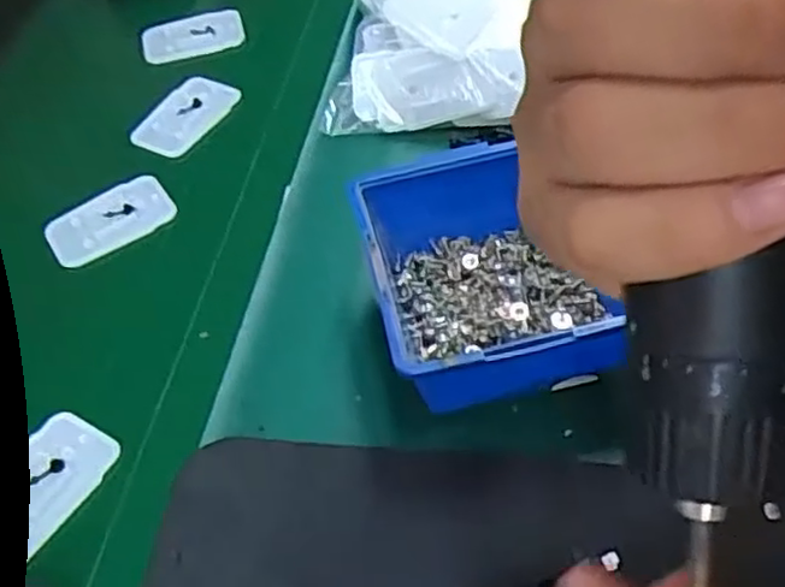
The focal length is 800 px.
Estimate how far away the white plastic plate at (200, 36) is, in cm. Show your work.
Opposite edges: (142, 49), (243, 25)
Actual size: about 7.2 cm
Size in pixels = sqrt((243 - 142)^2 + (49 - 25)^2) = 104 px
Depth = focal length * actual size / size in pixels = 800 * 7.2 / 104 = 55.4 cm
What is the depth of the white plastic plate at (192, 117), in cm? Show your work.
Opposite edges: (150, 152), (220, 82)
Actual size: about 6.2 cm
Size in pixels = sqrt((220 - 150)^2 + (152 - 82)^2) = 99 px
Depth = focal length * actual size / size in pixels = 800 * 6.2 / 99 = 50.1 cm
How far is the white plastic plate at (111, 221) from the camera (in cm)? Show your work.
Opposite edges: (51, 250), (167, 193)
Actual size: about 7.3 cm
Size in pixels = sqrt((167 - 51)^2 + (250 - 193)^2) = 129 px
Depth = focal length * actual size / size in pixels = 800 * 7.3 / 129 = 45.3 cm
